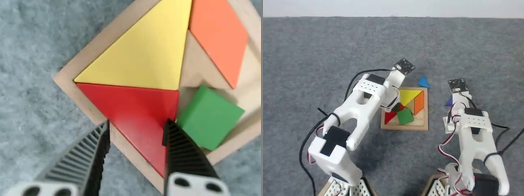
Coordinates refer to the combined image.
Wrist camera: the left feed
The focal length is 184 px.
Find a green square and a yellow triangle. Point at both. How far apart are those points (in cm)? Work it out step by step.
Green square: at (210, 116), depth ≈ 12.0 cm
Yellow triangle: at (143, 57), depth ≈ 11.3 cm
Gap across the image ≈ 5.8 cm
Depth gap = 12.0 - 11.3 = 0.7 cm
Straight-line distance = √(gap across the image² + depth gap²) = √(5.8² + 0.7²) = 5.8 cm
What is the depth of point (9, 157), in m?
0.151
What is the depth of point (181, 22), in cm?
10.5
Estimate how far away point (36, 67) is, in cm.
12.4
